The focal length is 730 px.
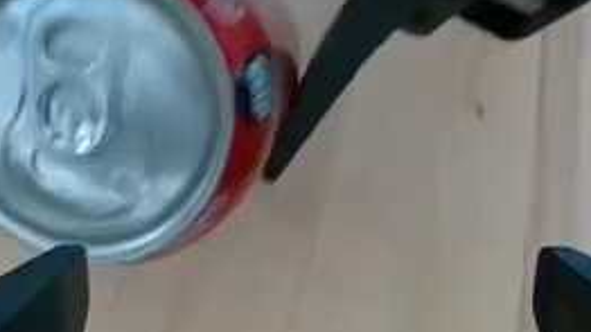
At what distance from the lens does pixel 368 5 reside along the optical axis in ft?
0.65

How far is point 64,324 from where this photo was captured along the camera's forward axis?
9.3cm

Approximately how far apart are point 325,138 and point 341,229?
40mm

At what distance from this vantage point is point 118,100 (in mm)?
152

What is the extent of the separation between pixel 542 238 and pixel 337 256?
101 millimetres

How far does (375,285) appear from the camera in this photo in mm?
299

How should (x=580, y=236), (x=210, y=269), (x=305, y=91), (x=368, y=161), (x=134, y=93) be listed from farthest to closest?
(x=580, y=236), (x=368, y=161), (x=210, y=269), (x=305, y=91), (x=134, y=93)

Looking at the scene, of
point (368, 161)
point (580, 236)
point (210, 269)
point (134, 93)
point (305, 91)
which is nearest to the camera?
point (134, 93)

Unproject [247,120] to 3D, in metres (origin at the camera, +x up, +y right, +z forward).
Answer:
(0.010, -0.011, 0.160)

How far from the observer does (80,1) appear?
14.8 centimetres

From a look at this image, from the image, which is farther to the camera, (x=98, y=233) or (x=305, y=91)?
(x=305, y=91)

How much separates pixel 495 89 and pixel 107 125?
0.821 feet

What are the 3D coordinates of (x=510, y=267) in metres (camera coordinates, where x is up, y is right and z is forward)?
(-0.044, 0.092, 0.324)

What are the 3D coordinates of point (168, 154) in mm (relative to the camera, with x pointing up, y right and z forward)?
(2, -28, 155)

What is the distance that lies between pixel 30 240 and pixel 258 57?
0.06 meters

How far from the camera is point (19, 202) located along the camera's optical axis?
155mm

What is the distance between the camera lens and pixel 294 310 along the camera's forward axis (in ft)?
0.93

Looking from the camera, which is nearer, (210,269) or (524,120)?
(210,269)

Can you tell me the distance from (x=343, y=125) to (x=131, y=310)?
0.12 metres

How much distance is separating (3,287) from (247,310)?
196mm

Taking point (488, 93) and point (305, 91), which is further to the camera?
point (488, 93)

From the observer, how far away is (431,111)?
342 mm

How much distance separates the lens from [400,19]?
201 millimetres
